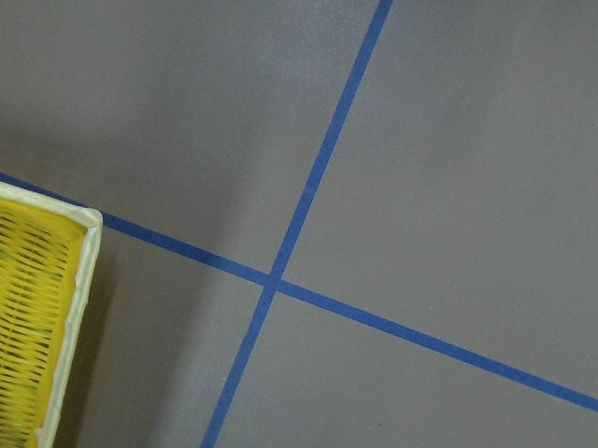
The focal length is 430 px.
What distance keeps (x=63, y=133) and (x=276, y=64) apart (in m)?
0.173

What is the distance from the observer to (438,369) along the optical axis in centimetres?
35.7

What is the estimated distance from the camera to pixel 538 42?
0.350 metres

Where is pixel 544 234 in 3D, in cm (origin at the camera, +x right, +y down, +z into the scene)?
(20.4, 1.0, 35.7)

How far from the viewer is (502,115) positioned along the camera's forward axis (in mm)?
351

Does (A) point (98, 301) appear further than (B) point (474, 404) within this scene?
No

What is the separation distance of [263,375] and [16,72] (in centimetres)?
30.4

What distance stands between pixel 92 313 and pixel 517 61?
395mm

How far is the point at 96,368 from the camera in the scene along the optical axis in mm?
339

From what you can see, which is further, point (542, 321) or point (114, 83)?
point (542, 321)

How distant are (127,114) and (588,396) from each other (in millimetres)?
446

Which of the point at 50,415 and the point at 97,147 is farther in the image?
the point at 97,147

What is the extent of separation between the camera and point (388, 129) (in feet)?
1.134

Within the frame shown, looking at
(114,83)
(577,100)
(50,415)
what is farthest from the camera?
(577,100)

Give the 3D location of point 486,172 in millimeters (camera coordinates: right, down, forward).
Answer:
(153, -41, 352)

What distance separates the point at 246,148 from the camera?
340 mm

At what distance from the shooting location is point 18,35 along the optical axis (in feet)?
1.070

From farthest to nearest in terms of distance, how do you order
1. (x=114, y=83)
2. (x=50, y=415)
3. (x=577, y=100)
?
(x=577, y=100) → (x=114, y=83) → (x=50, y=415)

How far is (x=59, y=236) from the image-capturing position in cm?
31.2

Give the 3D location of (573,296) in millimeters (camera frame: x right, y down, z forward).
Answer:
(230, 62, 361)

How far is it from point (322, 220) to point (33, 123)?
23.6 cm

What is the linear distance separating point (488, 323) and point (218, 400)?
230mm

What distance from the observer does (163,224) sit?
338 mm
